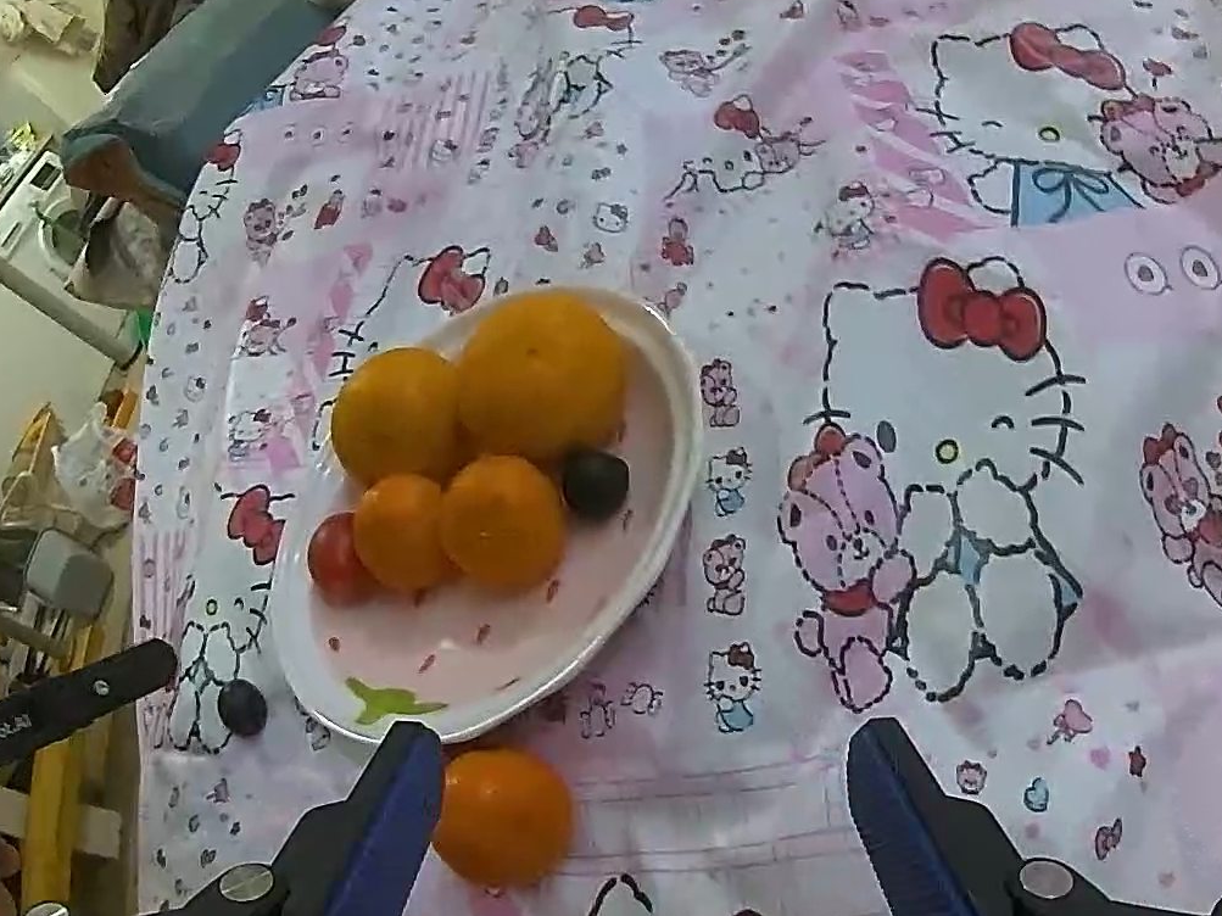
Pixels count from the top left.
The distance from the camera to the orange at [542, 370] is 24.8 centimetres.
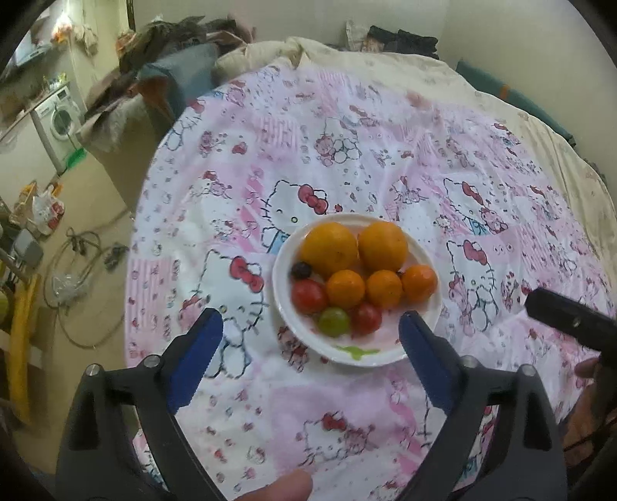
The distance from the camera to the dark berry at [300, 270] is 25.5 centimetres.
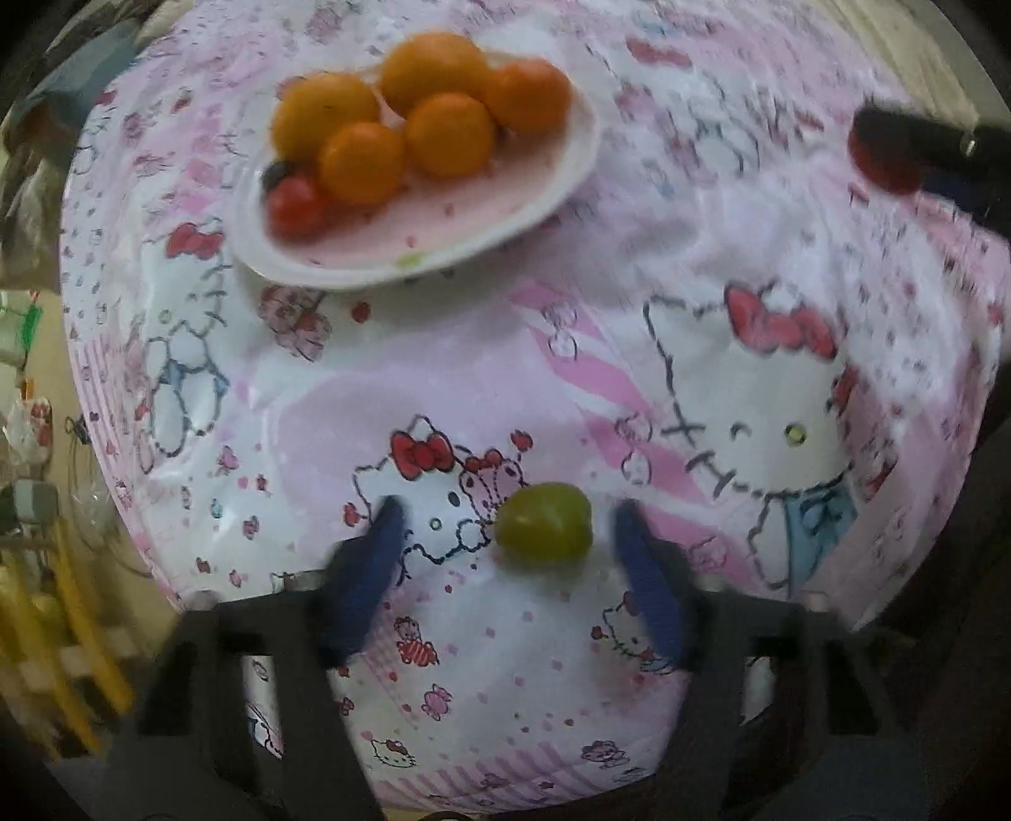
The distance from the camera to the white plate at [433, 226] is 16.5 centimetres.
